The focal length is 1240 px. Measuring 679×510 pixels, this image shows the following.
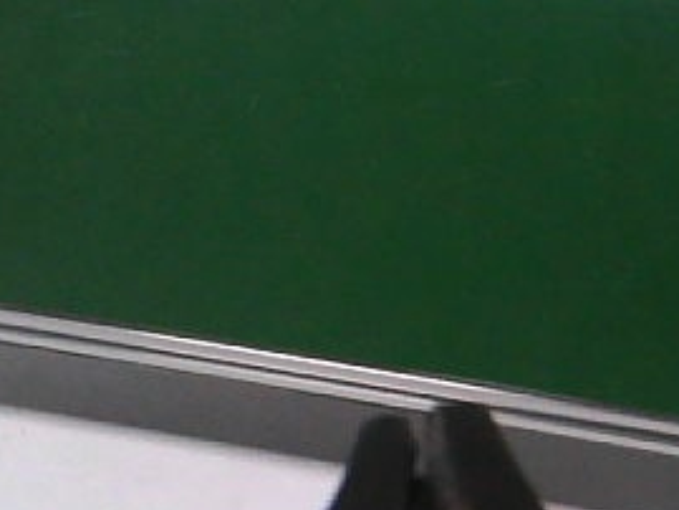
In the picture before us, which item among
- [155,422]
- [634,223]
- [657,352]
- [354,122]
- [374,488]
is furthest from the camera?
[155,422]

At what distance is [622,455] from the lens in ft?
1.107

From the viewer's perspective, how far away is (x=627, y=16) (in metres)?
0.390

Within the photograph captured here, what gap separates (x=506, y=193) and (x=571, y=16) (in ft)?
0.236

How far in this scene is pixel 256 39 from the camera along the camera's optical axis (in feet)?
1.336

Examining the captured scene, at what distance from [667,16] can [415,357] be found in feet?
0.467

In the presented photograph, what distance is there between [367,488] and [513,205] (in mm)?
268

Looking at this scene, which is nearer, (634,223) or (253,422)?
(634,223)

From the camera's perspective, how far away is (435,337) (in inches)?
13.36

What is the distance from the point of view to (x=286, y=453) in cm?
40.4

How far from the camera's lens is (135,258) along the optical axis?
368mm

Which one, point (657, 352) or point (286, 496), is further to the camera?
point (286, 496)

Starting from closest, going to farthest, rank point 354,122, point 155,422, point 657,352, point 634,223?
point 657,352, point 634,223, point 354,122, point 155,422

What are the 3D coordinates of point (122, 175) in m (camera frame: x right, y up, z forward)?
(-0.066, 0.025, 0.385)

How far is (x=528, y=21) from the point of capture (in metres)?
0.394

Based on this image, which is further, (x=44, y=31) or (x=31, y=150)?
(x=44, y=31)

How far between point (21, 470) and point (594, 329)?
0.642ft

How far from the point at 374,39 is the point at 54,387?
0.494 ft

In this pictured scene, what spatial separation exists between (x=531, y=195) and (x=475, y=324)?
1.78 inches

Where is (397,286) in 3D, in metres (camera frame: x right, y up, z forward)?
(0.016, -0.009, 0.350)

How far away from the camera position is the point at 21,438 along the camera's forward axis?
0.422 m

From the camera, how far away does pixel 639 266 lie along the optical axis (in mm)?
342

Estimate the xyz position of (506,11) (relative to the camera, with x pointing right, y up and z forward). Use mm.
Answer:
(54, 79, 398)
